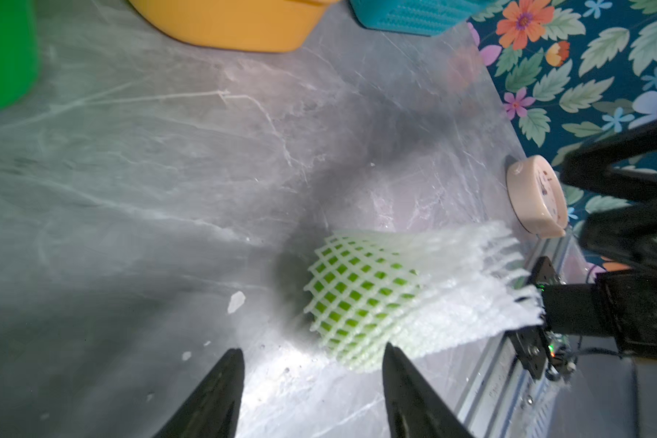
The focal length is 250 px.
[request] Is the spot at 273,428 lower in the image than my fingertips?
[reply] yes
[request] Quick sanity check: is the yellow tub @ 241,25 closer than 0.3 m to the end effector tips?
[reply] yes
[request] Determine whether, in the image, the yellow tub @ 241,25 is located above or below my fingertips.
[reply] above
